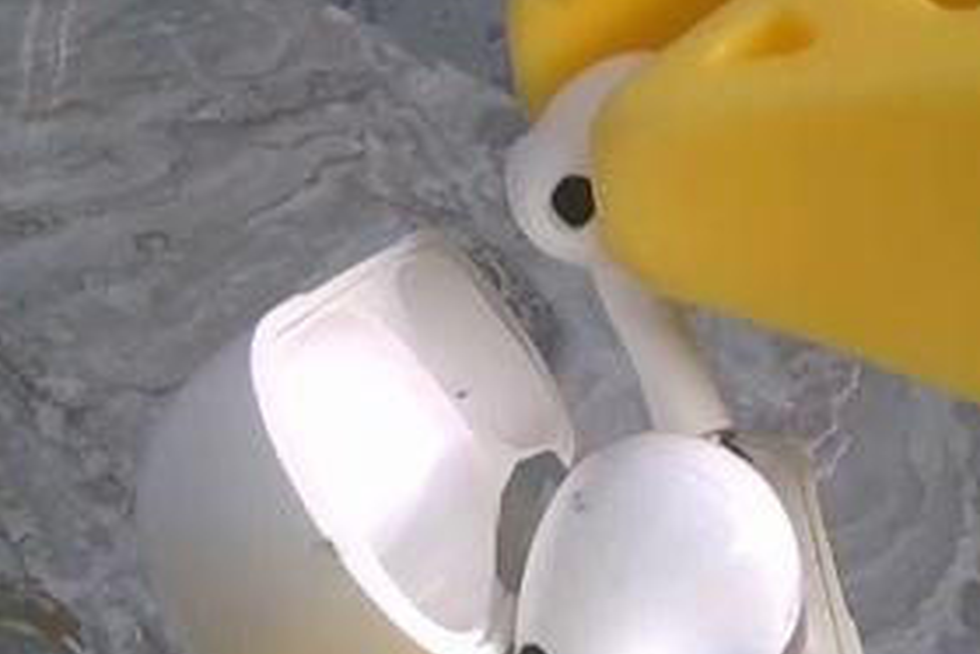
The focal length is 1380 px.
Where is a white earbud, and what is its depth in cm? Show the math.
Pixel: (659, 596)
Opposite edges: (523, 584), (799, 584)
Span in pixels = 799 - 523 = 276 px
Actual span ≈ 1.5 cm
Distance from the camera = focal length × actual span / span in pixels = 1380 × 1.5 / 276 = 7.5 cm
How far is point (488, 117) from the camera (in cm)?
67.7
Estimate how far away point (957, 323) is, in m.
0.09
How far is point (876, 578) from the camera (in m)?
0.50
